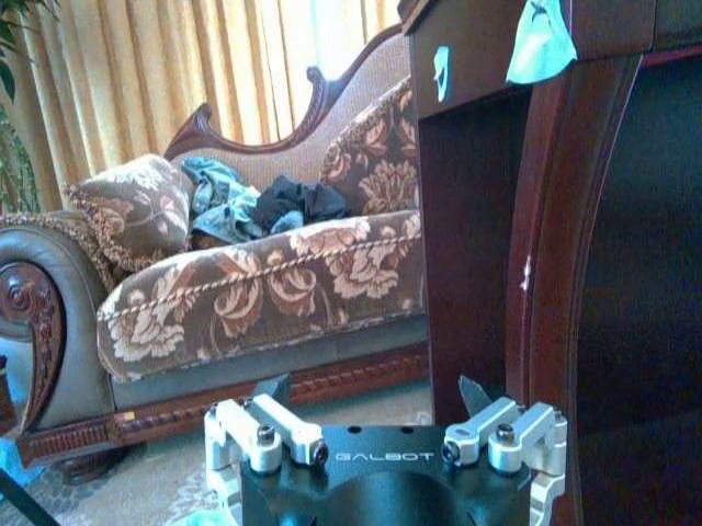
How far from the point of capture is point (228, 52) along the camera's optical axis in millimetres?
2322

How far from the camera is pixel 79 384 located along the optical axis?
40.54 inches

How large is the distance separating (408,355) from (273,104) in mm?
1736

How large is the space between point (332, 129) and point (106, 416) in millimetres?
1349

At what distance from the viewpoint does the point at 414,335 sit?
1129mm

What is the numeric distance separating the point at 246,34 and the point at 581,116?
2.43 m

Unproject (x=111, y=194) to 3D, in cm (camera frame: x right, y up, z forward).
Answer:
(-73.1, 16.6, 106.4)

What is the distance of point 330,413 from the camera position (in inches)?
46.88

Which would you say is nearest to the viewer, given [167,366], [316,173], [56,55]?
[167,366]

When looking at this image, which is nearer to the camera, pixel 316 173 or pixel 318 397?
pixel 318 397

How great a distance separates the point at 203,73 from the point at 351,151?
133.6cm

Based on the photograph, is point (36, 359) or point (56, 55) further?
point (56, 55)

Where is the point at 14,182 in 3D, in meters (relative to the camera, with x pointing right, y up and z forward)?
(-1.868, 0.353, 1.950)

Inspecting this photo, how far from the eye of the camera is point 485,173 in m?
0.70

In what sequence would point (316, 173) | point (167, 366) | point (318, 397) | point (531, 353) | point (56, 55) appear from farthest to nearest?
1. point (56, 55)
2. point (316, 173)
3. point (318, 397)
4. point (167, 366)
5. point (531, 353)

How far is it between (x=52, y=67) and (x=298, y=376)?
237.5 cm

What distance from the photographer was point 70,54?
7.249ft

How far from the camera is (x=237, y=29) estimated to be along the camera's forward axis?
90.45 inches

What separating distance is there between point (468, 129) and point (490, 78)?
1.000ft

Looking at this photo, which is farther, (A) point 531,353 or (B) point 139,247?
(B) point 139,247

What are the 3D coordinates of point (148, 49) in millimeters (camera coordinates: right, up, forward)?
(-1316, 1048, 2264)

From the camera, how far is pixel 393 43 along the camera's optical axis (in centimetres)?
189.9

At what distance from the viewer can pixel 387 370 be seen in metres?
1.13
